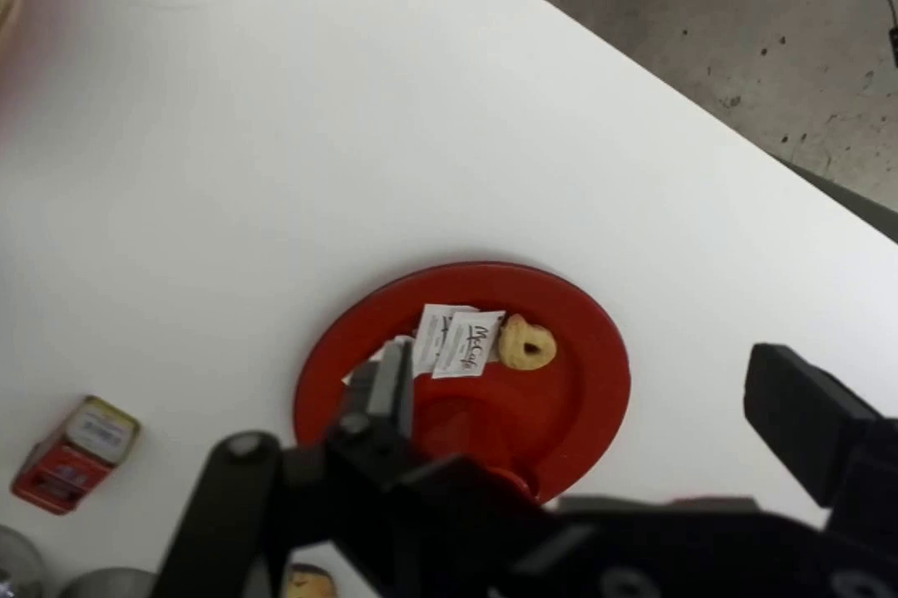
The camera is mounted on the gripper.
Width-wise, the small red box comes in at 1.9 inches.
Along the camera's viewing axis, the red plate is 18.7 inches out.
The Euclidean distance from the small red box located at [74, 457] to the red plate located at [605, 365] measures 15.1 inches.
